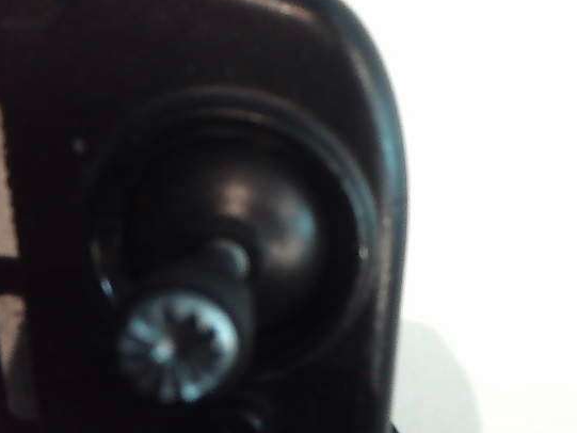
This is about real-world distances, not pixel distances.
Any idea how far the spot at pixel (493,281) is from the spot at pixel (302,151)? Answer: 0.058 m
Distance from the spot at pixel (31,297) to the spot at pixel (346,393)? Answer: 0.042 m
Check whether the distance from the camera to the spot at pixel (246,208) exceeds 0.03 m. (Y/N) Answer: Y
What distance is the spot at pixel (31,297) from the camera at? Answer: 0.065 m
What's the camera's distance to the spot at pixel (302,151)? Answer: 0.055 m
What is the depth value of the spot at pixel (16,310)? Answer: 0.067 m
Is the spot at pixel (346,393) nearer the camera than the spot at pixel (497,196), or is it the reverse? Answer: The spot at pixel (346,393)
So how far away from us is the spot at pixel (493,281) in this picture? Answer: 0.093 m
